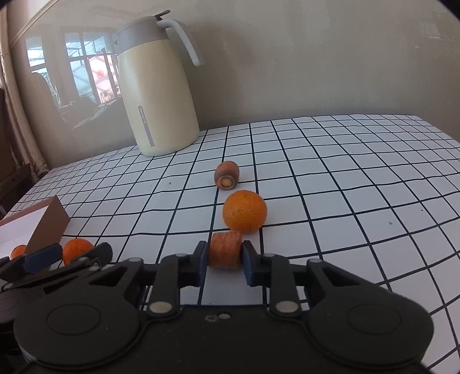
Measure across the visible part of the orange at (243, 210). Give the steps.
Physical size ~ 3.8 cm
Opposite edges: (223, 204), (266, 218)
Size in pixels = sqrt((266 - 223)**2 + (218 - 204)**2) = 45 px
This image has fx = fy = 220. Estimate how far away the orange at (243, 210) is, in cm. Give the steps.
Depth = focal length * physical size / size in pixels = 220 * 3.8 / 45 = 18.6 cm
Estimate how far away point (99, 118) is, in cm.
49.5
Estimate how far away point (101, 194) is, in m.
0.32
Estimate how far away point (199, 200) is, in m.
0.25
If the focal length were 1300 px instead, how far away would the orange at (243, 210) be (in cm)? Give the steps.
Depth = focal length * physical size / size in pixels = 1300 * 3.8 / 45 = 109.8 cm
